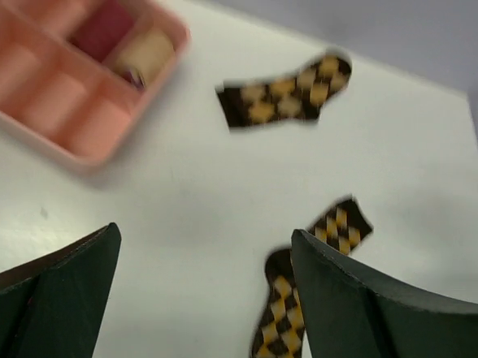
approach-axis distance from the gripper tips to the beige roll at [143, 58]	0.302 m
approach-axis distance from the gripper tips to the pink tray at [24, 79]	0.245 m
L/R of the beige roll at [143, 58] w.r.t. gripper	Left
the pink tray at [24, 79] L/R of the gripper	Left
